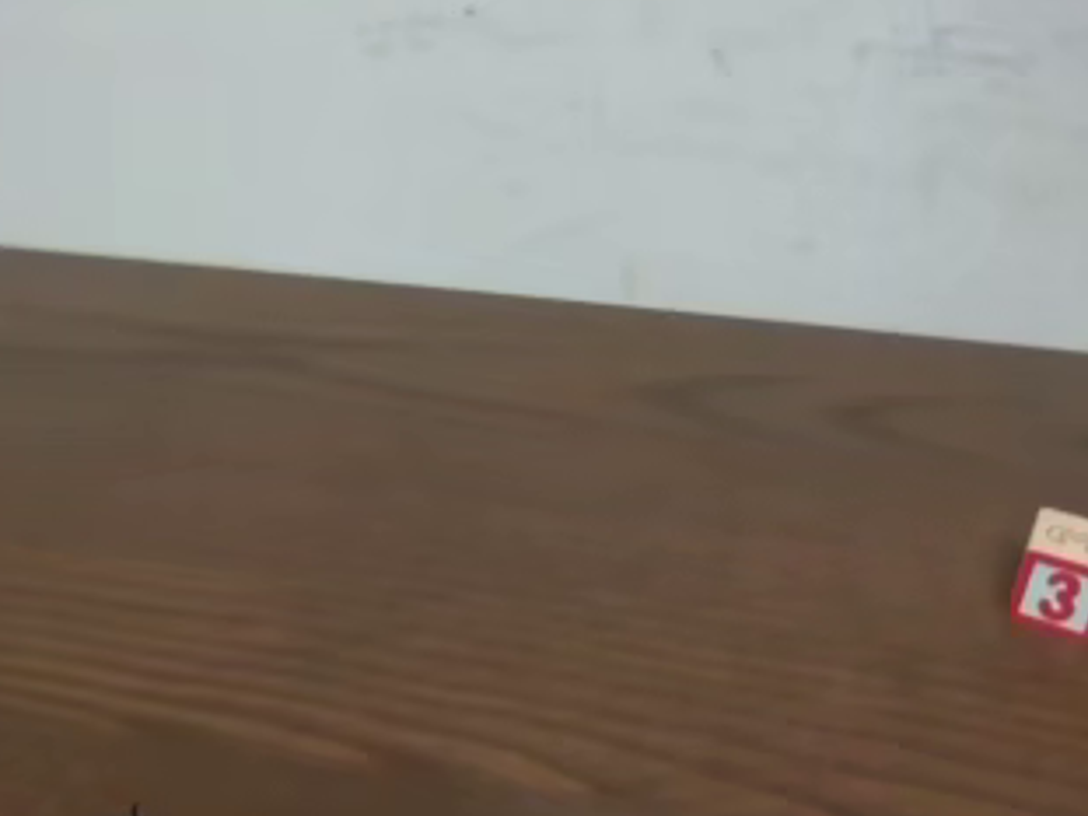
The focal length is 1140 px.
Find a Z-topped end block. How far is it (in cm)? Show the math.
Pixel: (1072, 565)
Opposite edges: (1053, 627), (1085, 520)
Size in the image = √((1085 − 1053)² + (627 − 520)²) = 112 px
Physical size ≈ 3.9 cm
Depth = focal length × physical size ÷ size in the image = 1140 × 3.9 ÷ 112 = 39.7 cm
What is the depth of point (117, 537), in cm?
41.7
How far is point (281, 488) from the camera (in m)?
0.449
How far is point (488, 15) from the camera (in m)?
0.547
